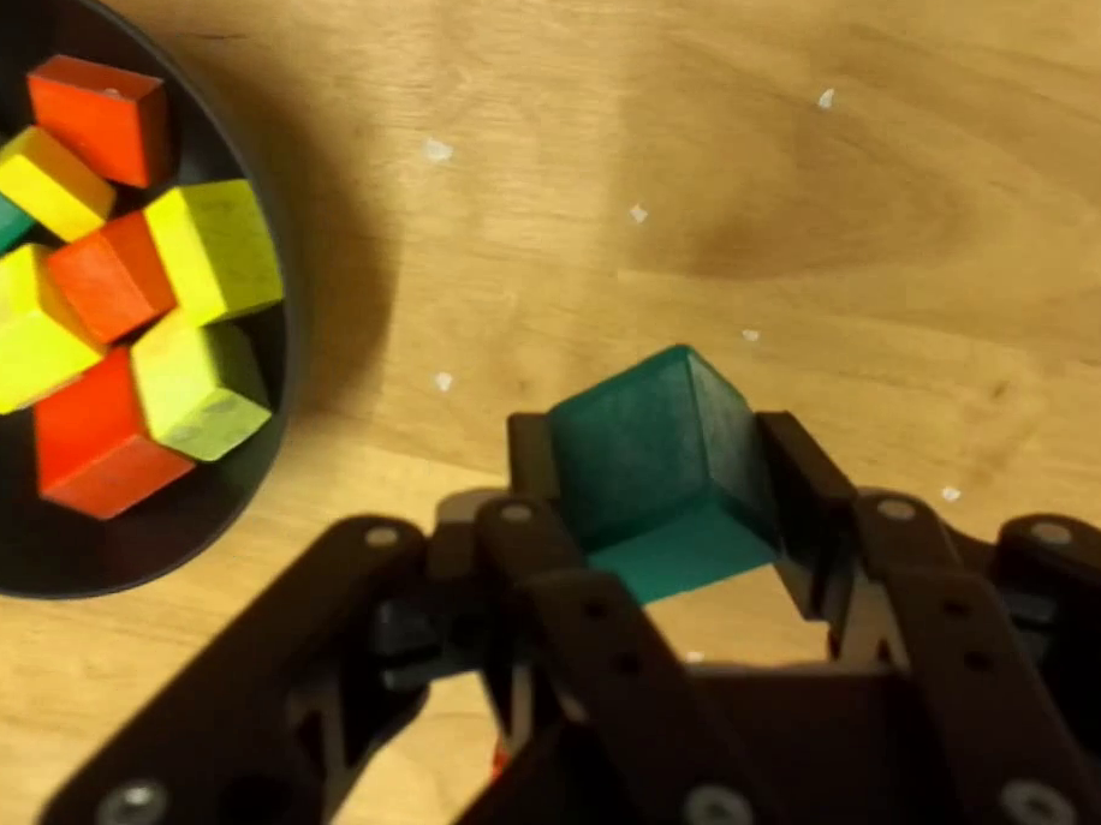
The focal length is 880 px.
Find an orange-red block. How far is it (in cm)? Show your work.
Pixel: (103, 466)
Edge pixels: (63, 387), (134, 505)
Apparent span = √((134 − 63)² + (505 − 387)²) = 138 px
Physical span ≈ 4.3 cm
Depth = focal length × physical span ÷ apparent span = 880 × 4.3 ÷ 138 = 27.4 cm
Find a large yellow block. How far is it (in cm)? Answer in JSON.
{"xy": [13, 348], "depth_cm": 26.2}
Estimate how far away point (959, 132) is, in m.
0.244
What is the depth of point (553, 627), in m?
0.093
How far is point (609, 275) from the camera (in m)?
0.271
